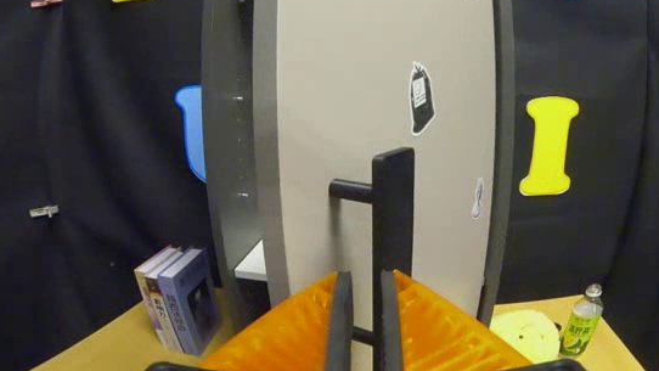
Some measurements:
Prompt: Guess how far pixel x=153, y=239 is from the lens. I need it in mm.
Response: 1005 millimetres

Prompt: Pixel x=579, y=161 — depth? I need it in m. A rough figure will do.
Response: 0.87 metres

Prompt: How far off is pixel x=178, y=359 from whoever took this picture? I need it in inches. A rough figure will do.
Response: 27 inches

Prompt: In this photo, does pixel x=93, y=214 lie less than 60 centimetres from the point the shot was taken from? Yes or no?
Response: no

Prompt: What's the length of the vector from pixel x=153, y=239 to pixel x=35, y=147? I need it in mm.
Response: 435 millimetres

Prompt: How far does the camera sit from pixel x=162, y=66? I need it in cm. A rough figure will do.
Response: 88 centimetres

